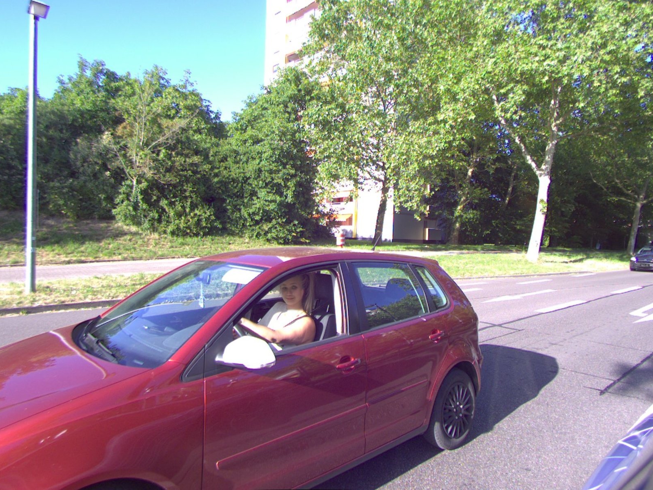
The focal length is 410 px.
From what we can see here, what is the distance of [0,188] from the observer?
55.4 feet

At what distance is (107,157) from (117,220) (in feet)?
10.8

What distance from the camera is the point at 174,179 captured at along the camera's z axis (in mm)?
20504

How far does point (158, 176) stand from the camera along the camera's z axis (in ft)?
65.4

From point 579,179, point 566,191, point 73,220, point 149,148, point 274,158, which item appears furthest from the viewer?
point 579,179

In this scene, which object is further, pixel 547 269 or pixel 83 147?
pixel 547 269

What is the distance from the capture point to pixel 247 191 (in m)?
22.1

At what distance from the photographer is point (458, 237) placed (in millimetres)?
36353

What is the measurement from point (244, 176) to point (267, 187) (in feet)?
4.51

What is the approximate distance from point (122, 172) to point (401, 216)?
1282 inches

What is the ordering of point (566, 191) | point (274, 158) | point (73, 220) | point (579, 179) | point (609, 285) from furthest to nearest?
point (579, 179) > point (566, 191) > point (274, 158) > point (73, 220) > point (609, 285)

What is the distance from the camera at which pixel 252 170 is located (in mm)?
21911

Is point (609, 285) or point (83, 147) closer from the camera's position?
point (609, 285)

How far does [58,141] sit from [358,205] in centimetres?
3382

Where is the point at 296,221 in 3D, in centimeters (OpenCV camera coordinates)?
(-170, -128, 2240)

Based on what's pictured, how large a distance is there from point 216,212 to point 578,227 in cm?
4588

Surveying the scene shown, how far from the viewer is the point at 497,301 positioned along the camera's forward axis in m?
10.7

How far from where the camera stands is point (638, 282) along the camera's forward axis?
16342 mm

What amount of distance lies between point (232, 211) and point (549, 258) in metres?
18.1

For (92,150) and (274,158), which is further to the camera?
(274,158)

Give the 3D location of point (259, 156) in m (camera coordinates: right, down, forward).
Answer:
(-3.88, -4.87, 23.02)

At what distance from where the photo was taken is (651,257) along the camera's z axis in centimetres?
2364

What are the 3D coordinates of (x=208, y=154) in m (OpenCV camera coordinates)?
(-6.58, -4.82, 22.18)
